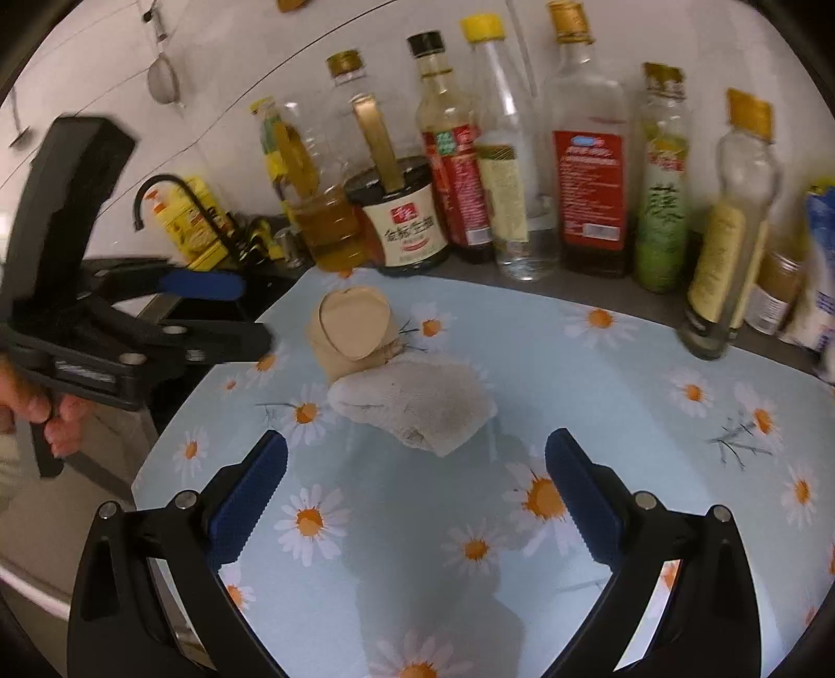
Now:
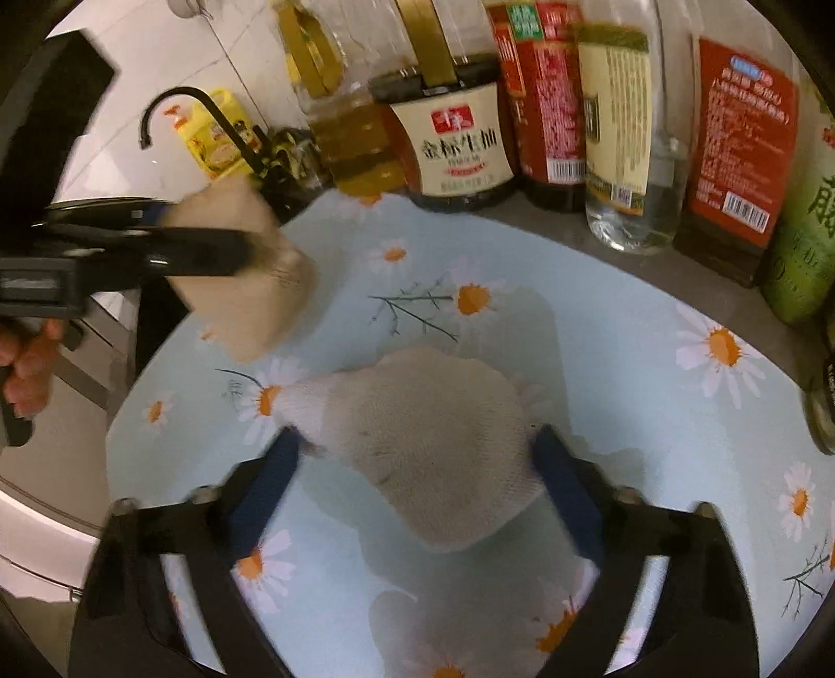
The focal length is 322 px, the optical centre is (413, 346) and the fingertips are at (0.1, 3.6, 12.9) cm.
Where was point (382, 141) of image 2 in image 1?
[352, 229]
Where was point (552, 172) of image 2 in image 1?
[471, 238]
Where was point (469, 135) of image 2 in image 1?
[415, 222]
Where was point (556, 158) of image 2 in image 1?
[473, 228]
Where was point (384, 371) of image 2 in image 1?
[393, 366]
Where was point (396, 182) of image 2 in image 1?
[363, 258]
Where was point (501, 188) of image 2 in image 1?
[440, 253]
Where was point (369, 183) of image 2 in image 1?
[342, 261]
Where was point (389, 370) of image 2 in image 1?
[395, 365]
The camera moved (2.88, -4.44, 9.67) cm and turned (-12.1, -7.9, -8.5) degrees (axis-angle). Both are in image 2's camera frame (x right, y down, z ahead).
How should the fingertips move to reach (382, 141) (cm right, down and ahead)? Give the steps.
In image 1: (352, 229)
Lens distortion: noticeable, but triangulation still works here
Corrected for the turn = (352, 229) rotated by (12.1, 7.9, 8.5) degrees = (418, 141)
Parallax in x = 418 − 382 = 36 px
Pixels from centre = 418 − 413 = 5 px
Depth = (focal length × move right − pixels from centre × move ahead) / parallax = (322 × 2.88 − 5 × 9.67) / 36 = (927.36 − 48.35) / 36 = 879.01 / 36 = 24.4 cm
Right of the camera ≈ -2.8 cm
Down from the camera ≈ -18.3 cm
From the fingertips = (right, down, depth) − fingertips = (-2.8, -18.3, 24.4) − (0.1, 3.6, 12.9) = (-2.9, -21.9, 11.5) cm
Between the fingers? no
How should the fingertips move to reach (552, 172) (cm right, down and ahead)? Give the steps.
In image 1: (471, 238)
Lens distortion: too large to triangulate
Depth ≈ 17.4 cm
Right of the camera ≈ 9.1 cm
Down from the camera ≈ -11.4 cm
From the fingertips = (right, down, depth) − fingertips = (9.1, -11.4, 17.4) − (0.1, 3.6, 12.9) = (9.0, -15.0, 4.5) cm
Between the fingers? no
